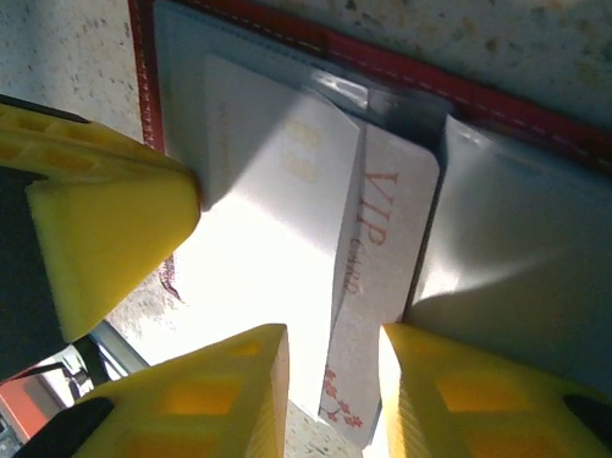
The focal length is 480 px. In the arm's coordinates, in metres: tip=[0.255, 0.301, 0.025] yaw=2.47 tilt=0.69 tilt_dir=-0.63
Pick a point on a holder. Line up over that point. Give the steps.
Holder: at (520, 122)
Spot straight below the gripper: (354, 327)
Gap right in the picture ≈ 0.023 m
Gap up in the picture ≈ 0.049 m
Picture right, in the arm's axes = (cos(yaw), sin(yaw)) = (cos(2.47), sin(2.47)) = (-0.783, 0.622)
Picture up, in the arm's axes = (-sin(yaw), cos(yaw)) = (-0.622, -0.783)
Move = gap right × picture right + gap up × picture up = 0.023 × (-0.783, 0.622) + 0.049 × (-0.622, -0.783) = (-0.048, -0.024) m
New position = tip + move = (0.255, 0.301) + (-0.048, -0.024) = (0.207, 0.277) m
Length of the move = √((-0.048)² + (-0.024)²) = 0.054 m
Lined up already (within 0.02 m)? 0.054 ≥ 0.02, so no
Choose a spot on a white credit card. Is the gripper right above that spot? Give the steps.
White credit card: at (389, 226)
Spot straight below the gripper: (354, 327)
Gap right in the picture ≈ 0.006 m
Gap up in the picture ≈ 0.028 m
Picture right, in the arm's axes = (cos(yaw), sin(yaw)) = (cos(2.47), sin(2.47)) = (-0.783, 0.622)
Picture up, in the arm's axes = (-sin(yaw), cos(yaw)) = (-0.622, -0.783)
Move = gap right × picture right + gap up × picture up = 0.006 × (-0.783, 0.622) + 0.028 × (-0.622, -0.783) = (-0.022, -0.018) m
New position = tip + move = (0.255, 0.301) + (-0.022, -0.018) = (0.233, 0.283) m
Length of the move = √((-0.022)² + (-0.018)²) = 0.028 m
Lined up (within 0.02 m)? 0.028 ≥ 0.02, so no
